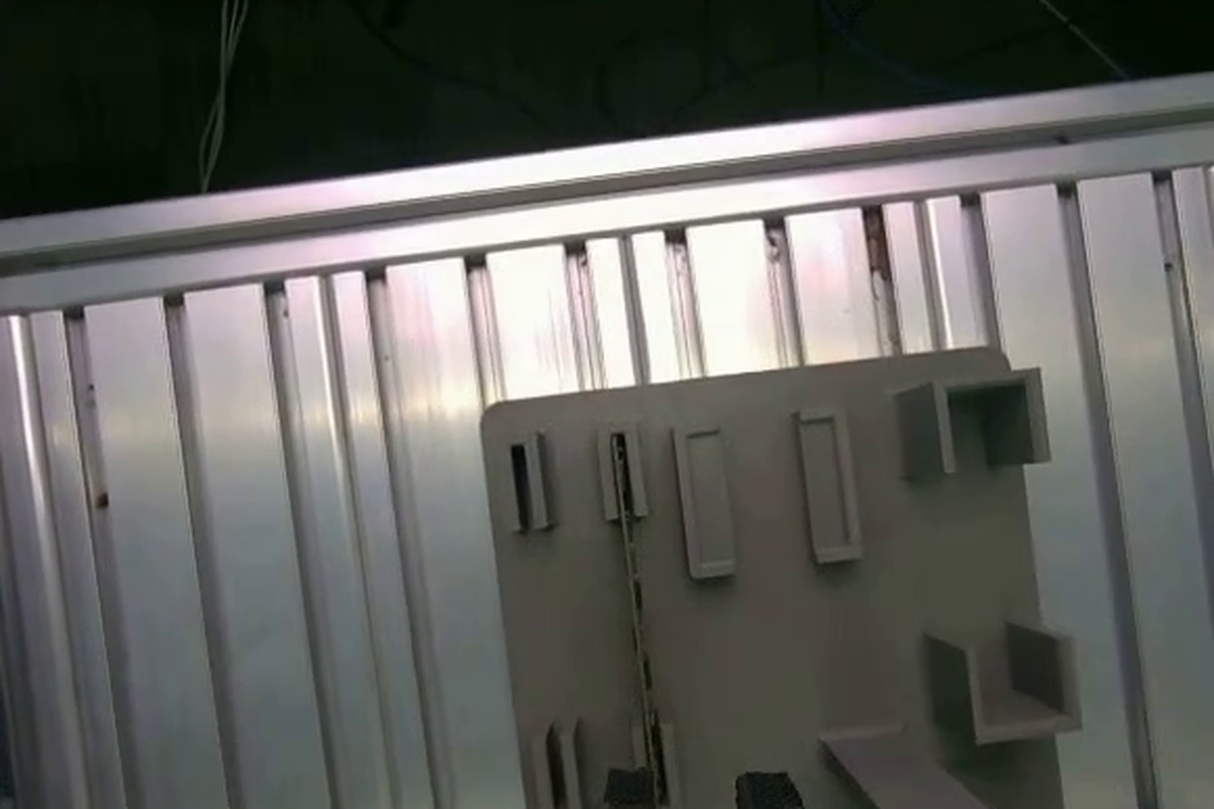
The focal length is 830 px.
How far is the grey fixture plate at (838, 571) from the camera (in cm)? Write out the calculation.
Real span ≈ 20.4 cm
Edge pixels: (513, 682), (1038, 618)
Apparent span = sqrt((1038 - 513)^2 + (682 - 618)^2) = 529 px
Distance = focal length * real span / apparent span = 830 * 20.4 / 529 = 32.0 cm
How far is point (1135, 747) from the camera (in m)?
0.33
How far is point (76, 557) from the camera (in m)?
0.32
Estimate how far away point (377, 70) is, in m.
1.13
